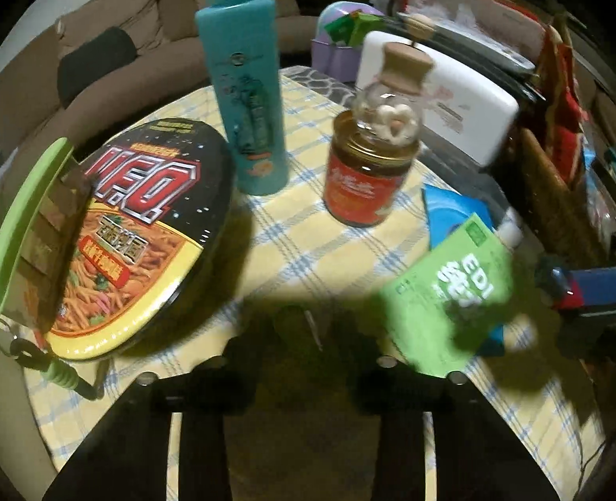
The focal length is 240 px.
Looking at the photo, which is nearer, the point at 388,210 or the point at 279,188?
the point at 388,210

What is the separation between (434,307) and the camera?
122 mm

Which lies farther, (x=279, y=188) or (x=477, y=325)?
(x=279, y=188)

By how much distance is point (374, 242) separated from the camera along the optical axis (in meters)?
0.149

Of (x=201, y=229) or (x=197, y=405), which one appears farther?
(x=201, y=229)

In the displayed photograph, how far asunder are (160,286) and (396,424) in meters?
0.091

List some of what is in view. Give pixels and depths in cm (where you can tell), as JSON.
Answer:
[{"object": "green brush", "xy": [26, 232]}, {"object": "blue pouch", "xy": [453, 208], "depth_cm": 15.6}, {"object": "red jar", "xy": [362, 185], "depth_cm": 11.3}, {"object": "green carabiner", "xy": [292, 323], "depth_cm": 12.3}, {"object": "small glass bottle", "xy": [393, 106]}, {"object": "noodle bowl", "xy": [143, 233], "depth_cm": 8.9}]

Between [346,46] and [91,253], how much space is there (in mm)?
338

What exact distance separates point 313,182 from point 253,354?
128mm

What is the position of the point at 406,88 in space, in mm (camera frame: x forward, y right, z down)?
(74, 39, -63)

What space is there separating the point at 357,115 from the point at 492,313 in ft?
0.464

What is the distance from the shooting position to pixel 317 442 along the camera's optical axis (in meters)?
0.091

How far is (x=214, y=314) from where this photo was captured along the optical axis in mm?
123

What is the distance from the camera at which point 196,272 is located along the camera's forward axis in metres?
0.084

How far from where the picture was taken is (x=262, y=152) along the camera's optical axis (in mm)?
124

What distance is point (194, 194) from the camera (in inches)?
3.89

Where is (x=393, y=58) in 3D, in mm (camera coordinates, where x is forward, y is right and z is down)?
(66, 32, -71)

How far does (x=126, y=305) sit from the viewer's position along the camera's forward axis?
0.073 meters
